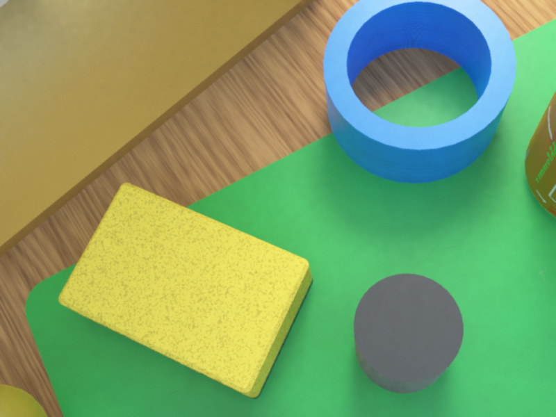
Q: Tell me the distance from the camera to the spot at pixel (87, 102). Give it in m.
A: 0.453
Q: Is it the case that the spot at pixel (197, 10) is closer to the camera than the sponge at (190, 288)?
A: no
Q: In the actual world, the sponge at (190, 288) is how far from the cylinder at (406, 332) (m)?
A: 0.112
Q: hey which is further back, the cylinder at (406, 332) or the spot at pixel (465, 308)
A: spot at pixel (465, 308)
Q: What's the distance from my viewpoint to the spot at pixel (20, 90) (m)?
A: 0.461
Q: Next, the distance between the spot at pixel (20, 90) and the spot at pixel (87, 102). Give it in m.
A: 0.046
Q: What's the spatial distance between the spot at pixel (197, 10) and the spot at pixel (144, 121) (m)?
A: 0.081
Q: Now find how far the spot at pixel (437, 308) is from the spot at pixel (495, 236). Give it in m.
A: 0.087
